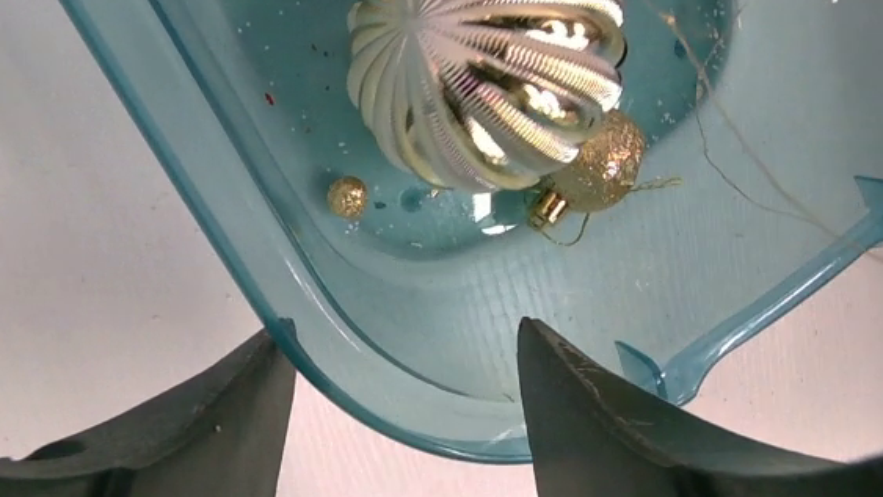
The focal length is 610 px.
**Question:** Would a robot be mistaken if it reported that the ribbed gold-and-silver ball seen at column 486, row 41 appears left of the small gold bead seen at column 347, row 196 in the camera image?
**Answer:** Yes

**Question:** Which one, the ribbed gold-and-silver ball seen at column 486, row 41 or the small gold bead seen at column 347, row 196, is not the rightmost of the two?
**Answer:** The small gold bead

